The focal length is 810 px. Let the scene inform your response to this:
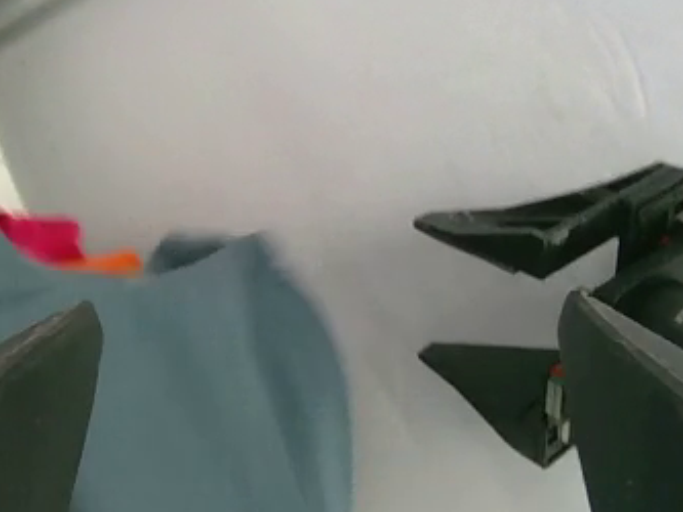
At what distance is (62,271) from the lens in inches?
11.62

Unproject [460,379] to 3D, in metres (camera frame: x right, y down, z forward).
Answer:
(0.059, 0.061, 0.402)

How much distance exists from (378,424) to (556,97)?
206 millimetres

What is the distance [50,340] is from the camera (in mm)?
124

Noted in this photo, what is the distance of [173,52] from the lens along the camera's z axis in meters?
0.487

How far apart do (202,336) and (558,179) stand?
21.7 centimetres

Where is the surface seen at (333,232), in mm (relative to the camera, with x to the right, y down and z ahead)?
(-5, -14, 462)

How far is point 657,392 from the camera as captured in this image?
4.18 inches

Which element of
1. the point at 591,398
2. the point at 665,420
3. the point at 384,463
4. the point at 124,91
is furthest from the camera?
the point at 124,91

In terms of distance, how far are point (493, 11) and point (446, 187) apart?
0.102 m

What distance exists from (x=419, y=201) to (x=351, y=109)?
67 millimetres

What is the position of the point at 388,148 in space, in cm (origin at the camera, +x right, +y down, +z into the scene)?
(2.7, -6.1, 45.6)

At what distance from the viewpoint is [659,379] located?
0.106 m

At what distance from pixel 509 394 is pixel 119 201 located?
0.859ft

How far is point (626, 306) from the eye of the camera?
0.334 m

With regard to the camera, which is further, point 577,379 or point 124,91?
point 124,91

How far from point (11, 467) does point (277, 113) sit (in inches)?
14.93

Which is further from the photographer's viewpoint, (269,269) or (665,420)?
(269,269)

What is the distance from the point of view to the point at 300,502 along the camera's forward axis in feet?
1.109

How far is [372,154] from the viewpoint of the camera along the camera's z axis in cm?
45.8

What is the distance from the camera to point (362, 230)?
0.458 m

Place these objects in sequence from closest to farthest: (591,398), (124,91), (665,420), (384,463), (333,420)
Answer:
(665,420) < (591,398) < (333,420) < (384,463) < (124,91)

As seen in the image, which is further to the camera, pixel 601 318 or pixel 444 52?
pixel 444 52
